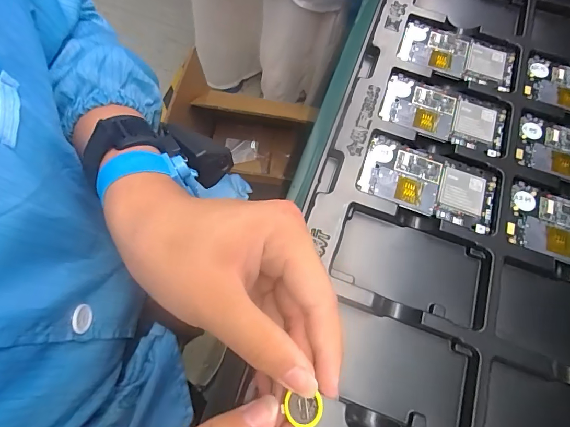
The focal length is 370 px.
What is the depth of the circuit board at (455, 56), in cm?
41.8
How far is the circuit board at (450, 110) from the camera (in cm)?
38.6
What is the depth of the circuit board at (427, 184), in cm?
35.2
